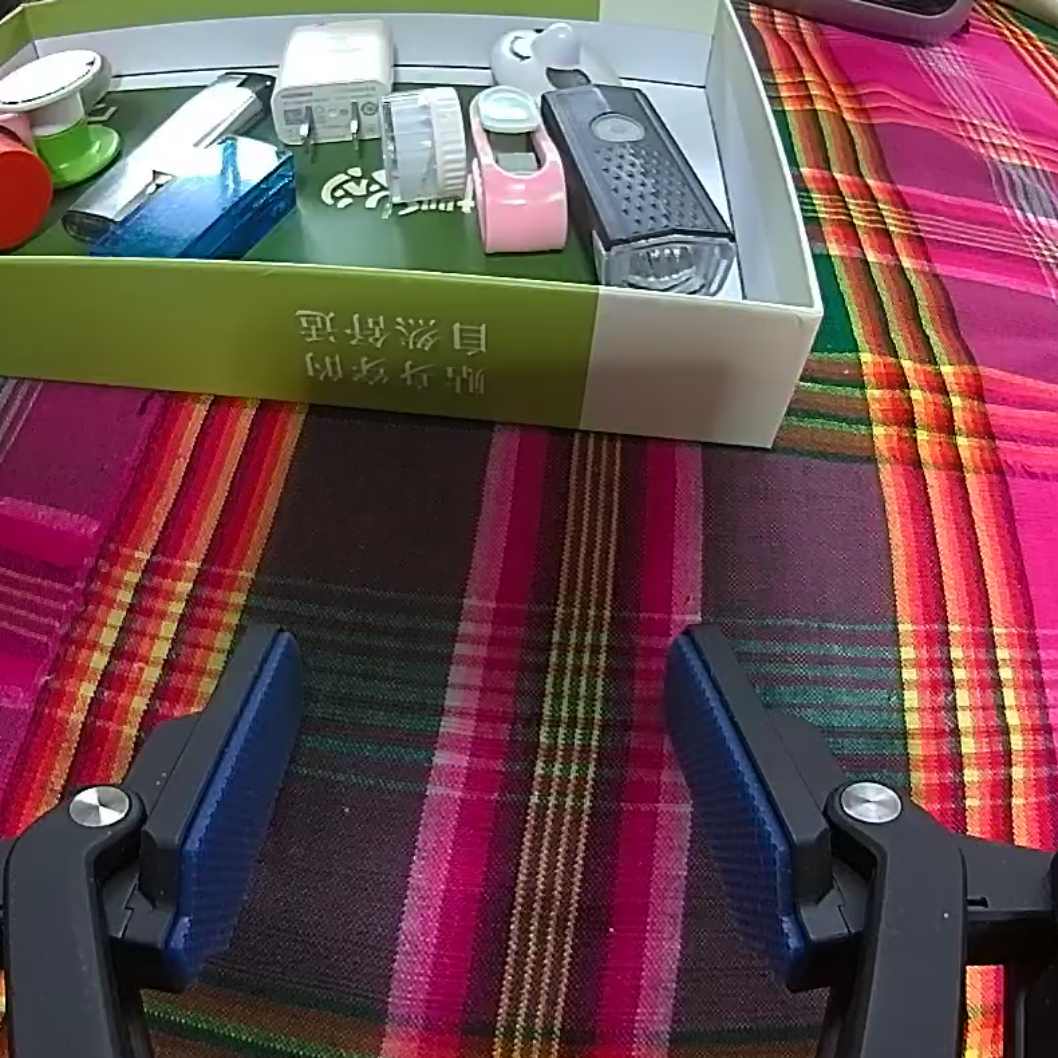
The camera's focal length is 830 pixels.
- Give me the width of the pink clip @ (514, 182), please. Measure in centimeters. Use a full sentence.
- The pink clip @ (514, 182) has a width of 1.9 cm.
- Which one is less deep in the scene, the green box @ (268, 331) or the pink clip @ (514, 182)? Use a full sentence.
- Comparing the green box @ (268, 331) and the pink clip @ (514, 182), the smaller distance from the camera belongs to the green box.
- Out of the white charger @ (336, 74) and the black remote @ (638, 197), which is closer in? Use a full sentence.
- Of the white charger @ (336, 74) and the black remote @ (638, 197), the one in front from the camera's view is the black remote.
